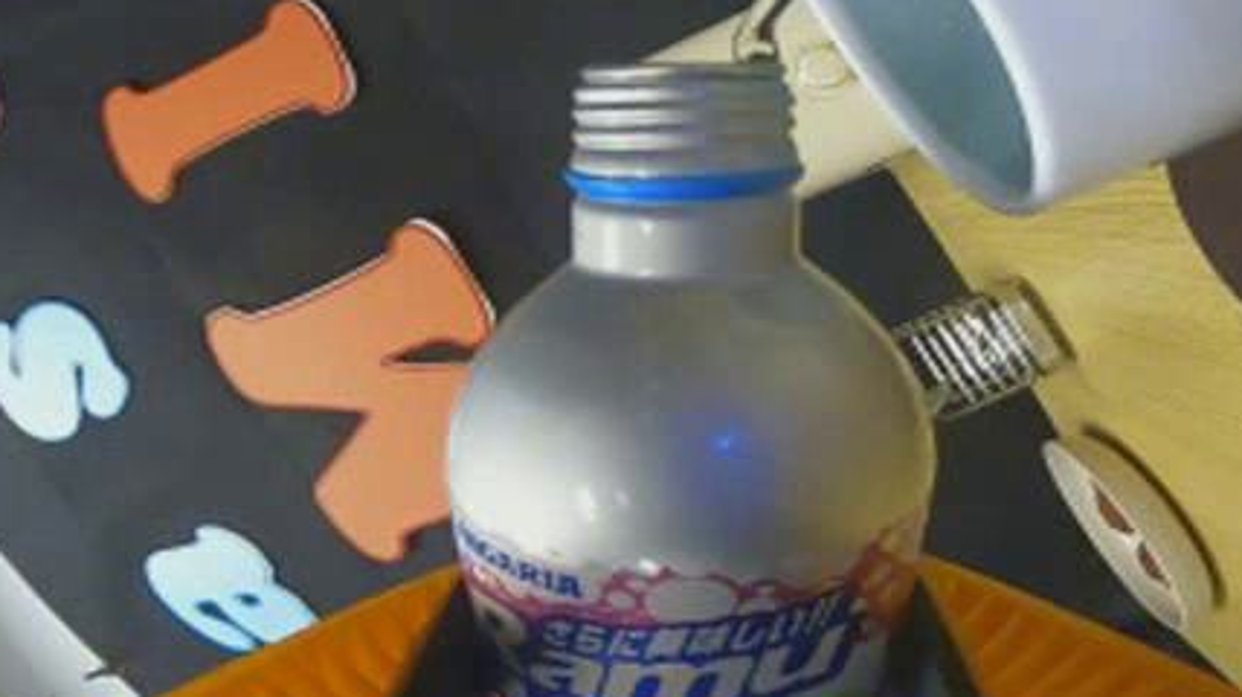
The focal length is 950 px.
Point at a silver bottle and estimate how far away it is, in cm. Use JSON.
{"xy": [694, 425], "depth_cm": 10.0}
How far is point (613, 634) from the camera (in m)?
0.10
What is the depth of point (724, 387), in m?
0.10
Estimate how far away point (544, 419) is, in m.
0.10
